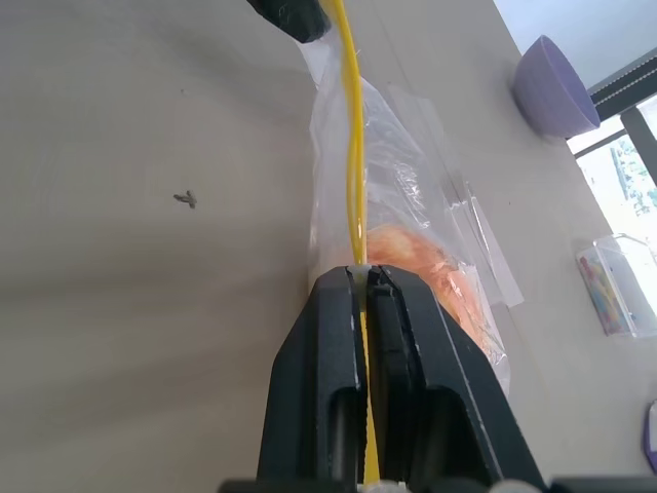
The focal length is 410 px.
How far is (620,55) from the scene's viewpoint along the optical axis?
2.294ft

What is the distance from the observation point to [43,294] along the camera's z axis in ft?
0.367

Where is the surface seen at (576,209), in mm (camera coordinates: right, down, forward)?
(309, -43, 490)

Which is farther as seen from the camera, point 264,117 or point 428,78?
point 428,78

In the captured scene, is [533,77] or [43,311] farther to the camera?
[533,77]

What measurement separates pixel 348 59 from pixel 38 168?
0.101 m

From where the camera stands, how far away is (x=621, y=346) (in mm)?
409

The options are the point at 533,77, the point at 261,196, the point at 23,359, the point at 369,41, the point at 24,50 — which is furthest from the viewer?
the point at 533,77

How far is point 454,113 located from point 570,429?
265 millimetres

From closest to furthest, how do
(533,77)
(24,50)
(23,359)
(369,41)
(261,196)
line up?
(23,359) < (24,50) < (261,196) < (369,41) < (533,77)

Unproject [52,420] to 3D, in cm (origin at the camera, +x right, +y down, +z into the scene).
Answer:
(-6.9, 4.5, 10.2)

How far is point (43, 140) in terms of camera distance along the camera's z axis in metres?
0.127

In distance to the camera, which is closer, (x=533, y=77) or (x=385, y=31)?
(x=385, y=31)

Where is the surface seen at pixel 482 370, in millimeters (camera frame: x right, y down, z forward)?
(25, 20, 64)

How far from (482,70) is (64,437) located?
507mm

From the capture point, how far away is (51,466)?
9.9cm

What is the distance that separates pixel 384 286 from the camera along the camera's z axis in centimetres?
8.2

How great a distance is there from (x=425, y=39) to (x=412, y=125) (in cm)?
14.4

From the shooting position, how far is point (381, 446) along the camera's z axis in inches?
2.65

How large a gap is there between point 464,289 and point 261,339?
89mm

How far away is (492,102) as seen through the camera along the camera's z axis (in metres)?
0.442

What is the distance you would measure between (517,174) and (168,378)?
39.0 cm

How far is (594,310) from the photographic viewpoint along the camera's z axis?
400 millimetres
